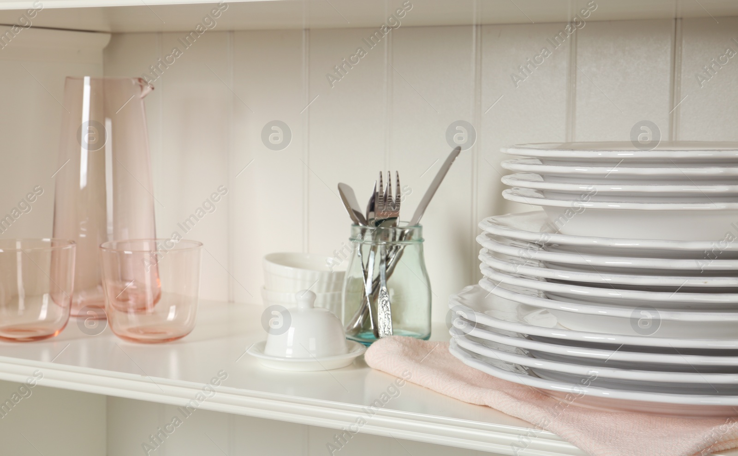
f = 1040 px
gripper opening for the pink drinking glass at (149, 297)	0.096 m
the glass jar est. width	0.085 m
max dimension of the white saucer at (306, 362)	0.110 m
